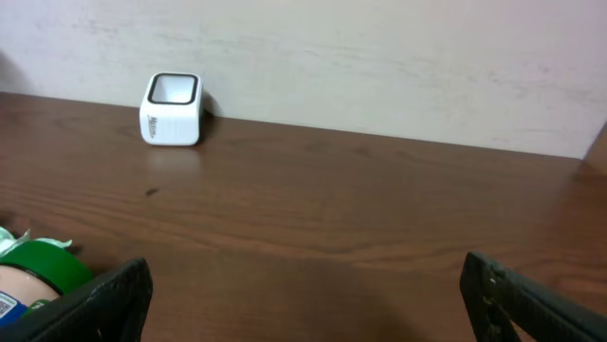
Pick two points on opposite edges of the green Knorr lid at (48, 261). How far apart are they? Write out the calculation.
Real size ≈ 2.5 cm
Endpoints: (40, 279), (56, 246)
Size in pixels = √((56 - 40)² + (279 - 246)²) = 37 px
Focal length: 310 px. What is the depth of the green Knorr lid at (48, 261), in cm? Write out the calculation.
Depth = focal length × real size / size in pixels = 310 × 2.5 / 37 = 20.9 cm
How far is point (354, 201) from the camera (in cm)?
41.1
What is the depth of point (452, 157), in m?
0.562
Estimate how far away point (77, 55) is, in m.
0.575
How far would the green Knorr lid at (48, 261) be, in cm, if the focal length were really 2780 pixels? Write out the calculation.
Depth = focal length × real size / size in pixels = 2780 × 2.5 / 37 = 187.8 cm
